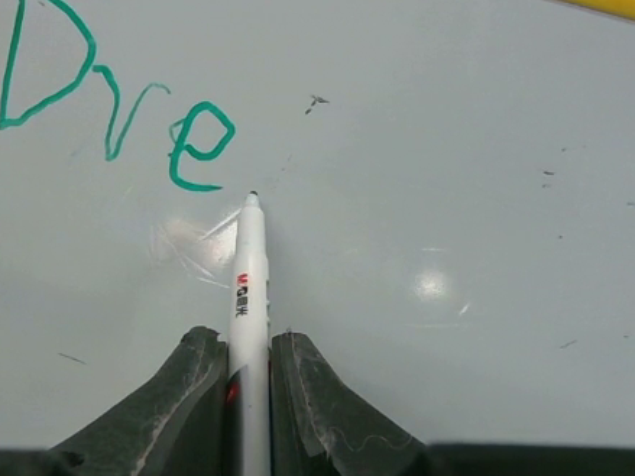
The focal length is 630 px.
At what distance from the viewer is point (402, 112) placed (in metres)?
0.194

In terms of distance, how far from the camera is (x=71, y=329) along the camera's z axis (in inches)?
9.24

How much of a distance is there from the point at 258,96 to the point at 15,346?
0.466 feet

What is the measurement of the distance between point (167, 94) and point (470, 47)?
9.4 cm

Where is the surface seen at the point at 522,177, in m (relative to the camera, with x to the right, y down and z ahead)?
(0.061, -0.018, 0.195)

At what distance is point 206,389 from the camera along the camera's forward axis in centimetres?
9.9

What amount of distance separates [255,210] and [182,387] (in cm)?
10.0

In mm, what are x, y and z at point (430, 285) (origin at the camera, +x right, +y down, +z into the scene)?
(36, 16, 209)

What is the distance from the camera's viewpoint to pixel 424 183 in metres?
0.200

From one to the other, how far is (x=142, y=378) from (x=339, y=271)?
0.296 feet

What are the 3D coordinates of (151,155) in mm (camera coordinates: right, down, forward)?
(-56, -28, 209)

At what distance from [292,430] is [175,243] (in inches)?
5.59

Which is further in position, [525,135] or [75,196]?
[75,196]

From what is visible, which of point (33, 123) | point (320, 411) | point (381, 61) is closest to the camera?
point (320, 411)

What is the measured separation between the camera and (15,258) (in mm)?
228

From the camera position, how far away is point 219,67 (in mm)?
197

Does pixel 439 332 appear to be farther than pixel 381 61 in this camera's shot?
Yes

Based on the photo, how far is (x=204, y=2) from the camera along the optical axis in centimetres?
19.1

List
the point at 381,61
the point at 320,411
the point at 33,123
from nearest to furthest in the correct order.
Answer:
the point at 320,411 < the point at 381,61 < the point at 33,123

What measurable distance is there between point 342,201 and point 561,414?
0.104 m

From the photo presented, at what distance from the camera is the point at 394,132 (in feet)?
0.643

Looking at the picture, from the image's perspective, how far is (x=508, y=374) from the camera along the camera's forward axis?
21.5 cm
